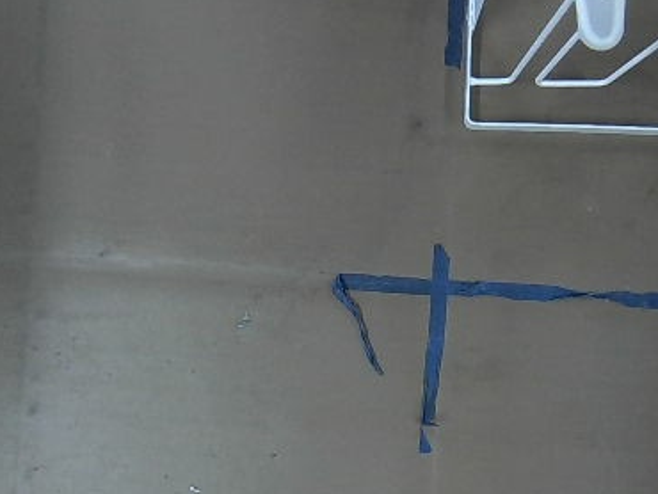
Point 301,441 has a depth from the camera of 501 mm.
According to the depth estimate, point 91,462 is 508 mm from the camera.
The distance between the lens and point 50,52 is 524 mm.
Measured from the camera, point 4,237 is 519 mm away.
